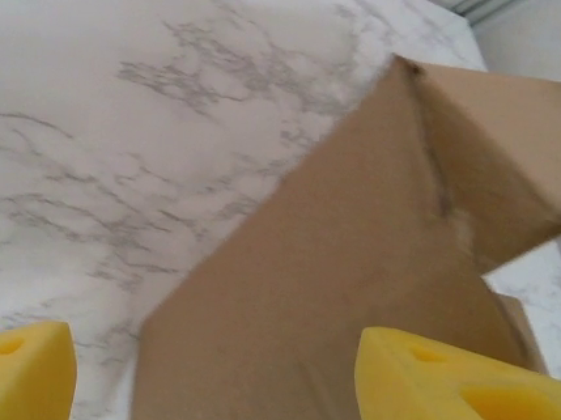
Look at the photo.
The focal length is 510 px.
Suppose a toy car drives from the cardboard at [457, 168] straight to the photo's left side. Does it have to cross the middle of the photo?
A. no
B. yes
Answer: B
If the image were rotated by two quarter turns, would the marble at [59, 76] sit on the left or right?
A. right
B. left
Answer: A
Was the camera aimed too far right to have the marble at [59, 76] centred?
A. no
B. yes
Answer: B
